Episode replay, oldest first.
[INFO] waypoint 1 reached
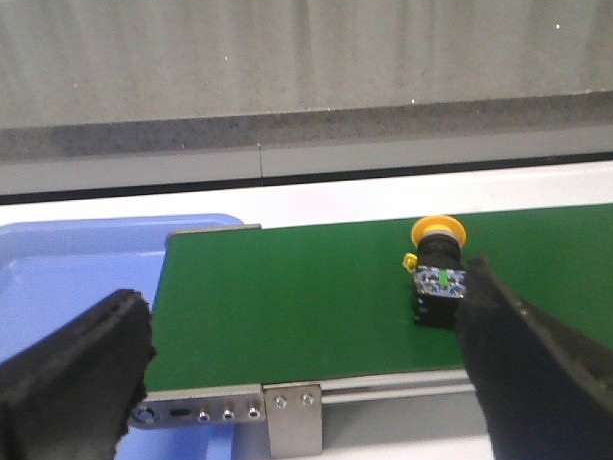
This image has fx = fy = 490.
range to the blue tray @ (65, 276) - 18.4 in.
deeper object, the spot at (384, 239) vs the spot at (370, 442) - The spot at (384, 239).
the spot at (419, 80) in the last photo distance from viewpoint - 23.5 in.
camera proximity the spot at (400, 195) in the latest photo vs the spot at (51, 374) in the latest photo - The spot at (51, 374) in the latest photo.
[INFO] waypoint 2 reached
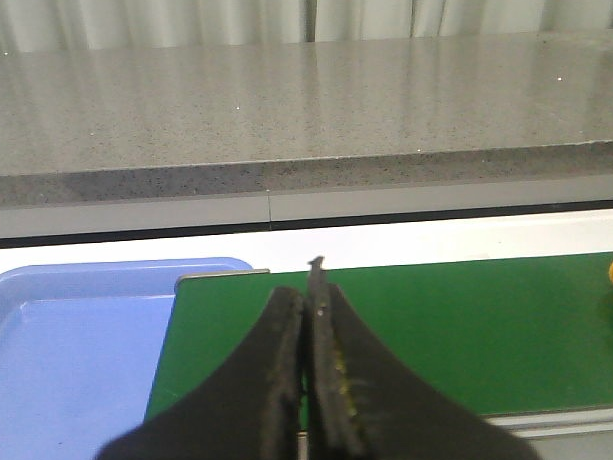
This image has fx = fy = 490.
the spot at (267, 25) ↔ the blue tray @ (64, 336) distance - 31.8 in.
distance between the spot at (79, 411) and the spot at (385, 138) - 16.7 in.
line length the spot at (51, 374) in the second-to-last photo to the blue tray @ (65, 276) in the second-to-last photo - 17.2 in.
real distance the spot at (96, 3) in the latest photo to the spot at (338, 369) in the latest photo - 44.3 in.
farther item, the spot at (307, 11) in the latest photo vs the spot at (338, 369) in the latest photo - The spot at (307, 11) in the latest photo.
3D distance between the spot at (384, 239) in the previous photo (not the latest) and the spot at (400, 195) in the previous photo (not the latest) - 7.3 in.
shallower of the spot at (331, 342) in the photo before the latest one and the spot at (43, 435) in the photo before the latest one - The spot at (43, 435) in the photo before the latest one.
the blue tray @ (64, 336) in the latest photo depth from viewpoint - 18.0 in.
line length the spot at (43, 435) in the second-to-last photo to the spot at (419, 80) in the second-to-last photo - 23.3 in.
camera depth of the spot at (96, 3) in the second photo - 39.1 in.
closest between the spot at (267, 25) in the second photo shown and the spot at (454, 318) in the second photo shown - The spot at (454, 318) in the second photo shown.
